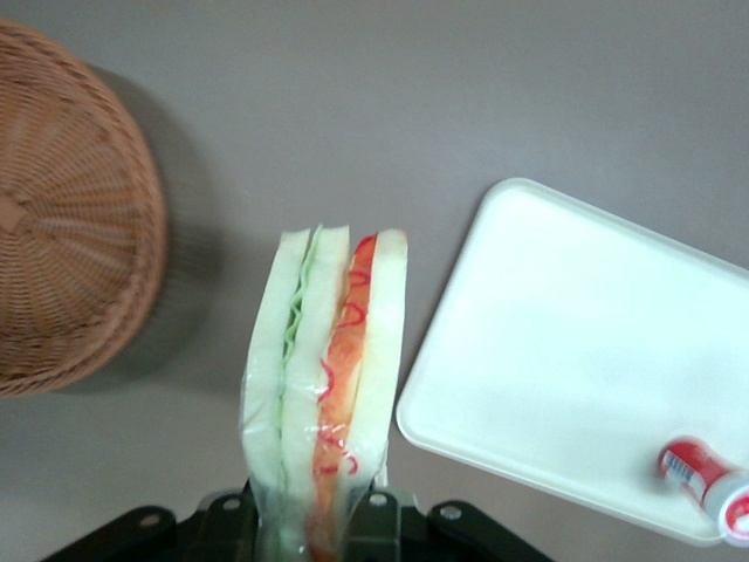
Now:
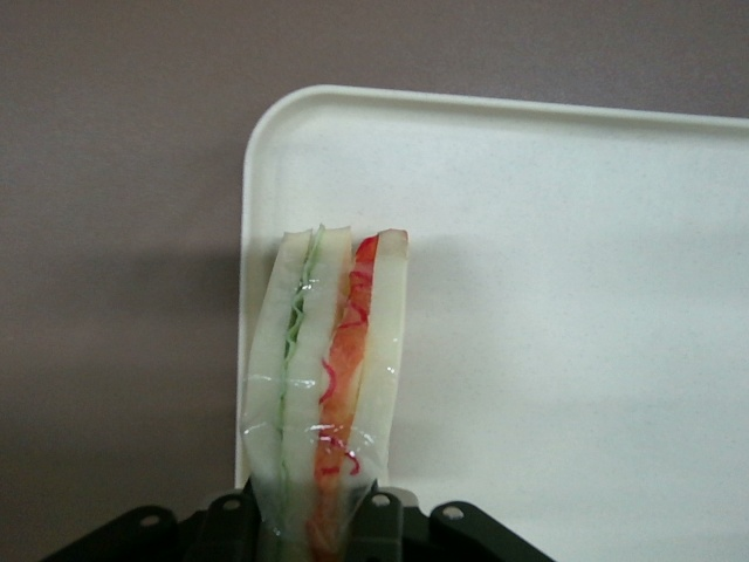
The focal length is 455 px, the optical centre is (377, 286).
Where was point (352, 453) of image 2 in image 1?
moved
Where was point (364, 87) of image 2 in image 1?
[542, 185]
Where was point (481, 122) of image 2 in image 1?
[589, 217]
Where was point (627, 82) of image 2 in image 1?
[655, 220]
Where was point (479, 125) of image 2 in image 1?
[587, 219]
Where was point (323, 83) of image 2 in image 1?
[525, 177]
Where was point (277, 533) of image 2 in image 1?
on the gripper
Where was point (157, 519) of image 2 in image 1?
on the gripper
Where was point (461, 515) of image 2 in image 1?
on the gripper
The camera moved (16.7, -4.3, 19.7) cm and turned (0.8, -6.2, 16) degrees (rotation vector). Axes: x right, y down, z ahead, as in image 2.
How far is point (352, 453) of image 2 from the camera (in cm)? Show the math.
In image 1: it moved, so can't triangulate
Depth by eye ≈ 11.9 cm
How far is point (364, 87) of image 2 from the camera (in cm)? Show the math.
In image 1: (542, 185)
Lens distortion: small
Corrected for the turn = (542, 185) rotated by (-0.8, 6.2, -16) degrees = (563, 137)
Disparity in x = 563 − 364 = 199 px
Pixels from centre = 563 − 377 = 186 px
Depth = (focal length × move right − pixels from centre × move ahead) / disparity = (455 × 16.7 − 186 × 19.7) / 199 = (7598.5 − 3664.2) / 199 = 3934.3 / 199 = 19.8 cm
